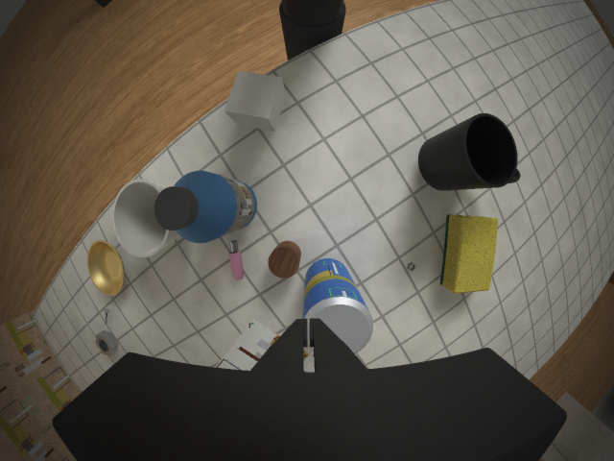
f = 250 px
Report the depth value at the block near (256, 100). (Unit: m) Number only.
0.235
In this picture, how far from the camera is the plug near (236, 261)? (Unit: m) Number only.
0.289
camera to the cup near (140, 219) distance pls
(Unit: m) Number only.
0.264
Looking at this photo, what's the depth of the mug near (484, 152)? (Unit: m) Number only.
0.233
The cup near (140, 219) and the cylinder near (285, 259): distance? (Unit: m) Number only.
0.186
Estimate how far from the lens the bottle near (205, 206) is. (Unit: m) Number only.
0.176
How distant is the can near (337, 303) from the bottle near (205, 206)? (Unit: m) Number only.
0.117
